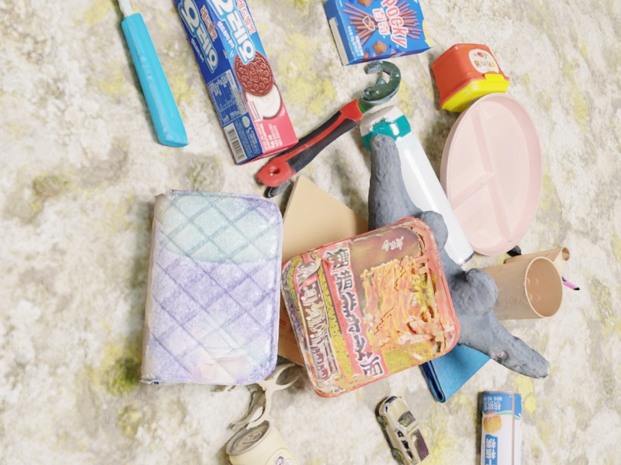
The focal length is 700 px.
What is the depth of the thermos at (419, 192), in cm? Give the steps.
Opposite edges: (373, 108), (462, 264)
Actual size across the line of sight ≈ 23.5 cm
Size in the image = √((462 − 373)² + (264 − 108)²) = 180 px
Distance = focal length × actual size / size in the image = 700 × 23.5 / 180 = 91.4 cm
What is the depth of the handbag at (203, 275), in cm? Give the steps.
Opposite edges: (211, 192), (211, 385)
Actual size across the line of sight ≈ 19.4 cm
Size in the image = 385 − 192 = 193 px
Distance = focal length × actual size / size in the image = 700 × 19.4 / 193 = 70.4 cm
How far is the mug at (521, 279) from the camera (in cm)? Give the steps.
Opposite edges: (483, 270), (560, 270)
Actual size across the line of sight ≈ 10.9 cm
Size in the image = 560 − 483 = 77 px
Distance = focal length × actual size / size in the image = 700 × 10.9 / 77 = 99.1 cm
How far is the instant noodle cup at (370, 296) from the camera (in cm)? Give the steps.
Opposite edges: (294, 333), (447, 282)
Actual size across the line of sight ≈ 18.2 cm
Size in the image = √((447 − 294)² + (333 − 282)²) = 161 px
Distance = focal length × actual size / size in the image = 700 × 18.2 / 161 = 79.1 cm
